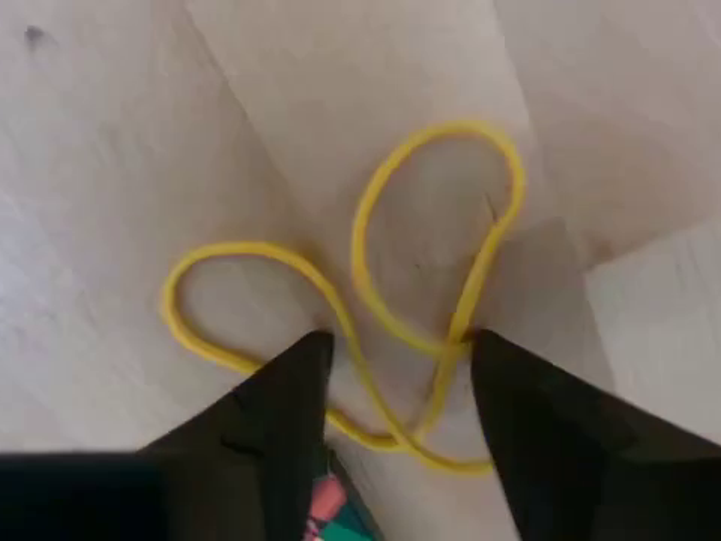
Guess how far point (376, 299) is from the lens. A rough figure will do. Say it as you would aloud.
Ninety-nine millimetres.
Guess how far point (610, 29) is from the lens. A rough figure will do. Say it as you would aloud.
Eighty-one millimetres.
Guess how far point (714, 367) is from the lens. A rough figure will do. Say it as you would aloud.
One hundred ten millimetres.
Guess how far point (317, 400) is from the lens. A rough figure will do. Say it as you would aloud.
Ninety millimetres.
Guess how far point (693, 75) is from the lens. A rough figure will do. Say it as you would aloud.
Eighty-four millimetres.
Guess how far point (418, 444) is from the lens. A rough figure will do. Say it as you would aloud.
One hundred sixteen millimetres.
